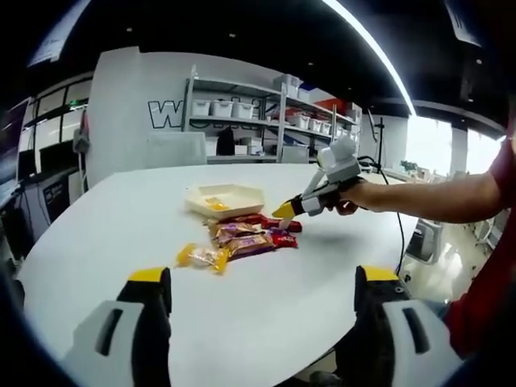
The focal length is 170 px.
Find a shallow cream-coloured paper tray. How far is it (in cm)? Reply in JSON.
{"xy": [244, 201], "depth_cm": 48.7}
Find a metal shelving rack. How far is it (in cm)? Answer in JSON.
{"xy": [196, 84], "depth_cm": 192.2}
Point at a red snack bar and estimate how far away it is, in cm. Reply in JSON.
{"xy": [294, 226], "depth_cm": 33.9}
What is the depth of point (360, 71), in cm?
242.4
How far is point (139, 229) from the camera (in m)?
0.28
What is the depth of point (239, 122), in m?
2.54
